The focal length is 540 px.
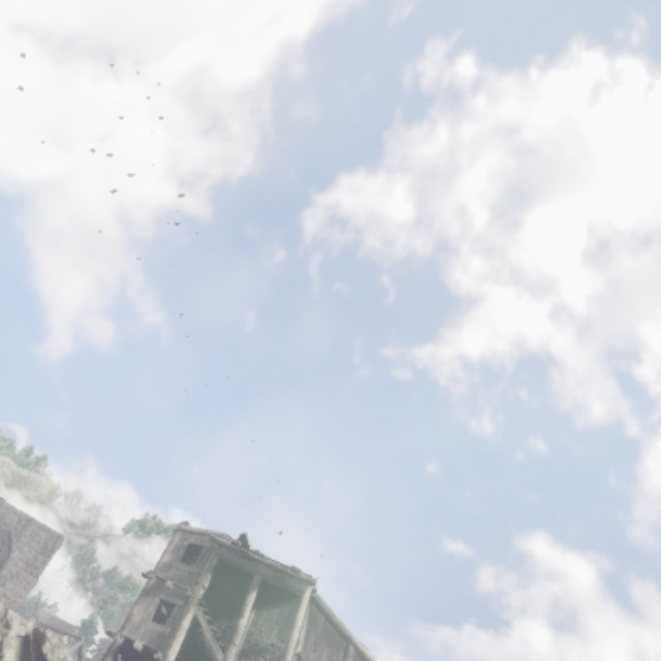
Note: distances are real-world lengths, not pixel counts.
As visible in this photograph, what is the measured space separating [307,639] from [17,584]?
17819 millimetres

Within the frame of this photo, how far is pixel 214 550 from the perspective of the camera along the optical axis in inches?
956

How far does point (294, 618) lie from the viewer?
2286 cm

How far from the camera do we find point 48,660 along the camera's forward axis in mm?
16538

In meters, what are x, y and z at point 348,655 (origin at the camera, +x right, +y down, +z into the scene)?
(0.55, 14.88, 24.02)

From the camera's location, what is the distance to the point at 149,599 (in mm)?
22423

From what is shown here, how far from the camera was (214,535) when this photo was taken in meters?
25.0

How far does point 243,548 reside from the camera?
80.2 ft

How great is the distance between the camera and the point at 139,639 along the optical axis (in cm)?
2115

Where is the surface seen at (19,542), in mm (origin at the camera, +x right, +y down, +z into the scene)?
(-19144, 13157, 29617)

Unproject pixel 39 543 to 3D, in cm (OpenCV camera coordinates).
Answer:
(-1812, 1342, 3015)

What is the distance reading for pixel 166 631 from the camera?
850 inches

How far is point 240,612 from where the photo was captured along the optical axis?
22577 mm
